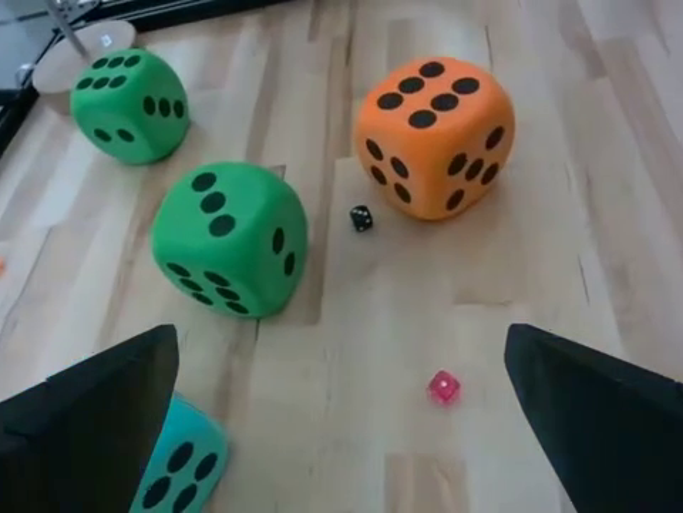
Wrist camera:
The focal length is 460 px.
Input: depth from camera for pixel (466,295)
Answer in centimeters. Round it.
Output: roughly 31 centimeters
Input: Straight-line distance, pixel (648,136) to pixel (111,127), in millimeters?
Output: roughly 438 millimeters
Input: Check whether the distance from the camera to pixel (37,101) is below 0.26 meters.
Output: no
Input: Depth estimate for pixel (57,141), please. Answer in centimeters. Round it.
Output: roughly 50 centimeters
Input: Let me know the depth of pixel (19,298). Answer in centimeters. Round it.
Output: roughly 38 centimeters
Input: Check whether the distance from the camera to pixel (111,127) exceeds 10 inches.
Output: yes
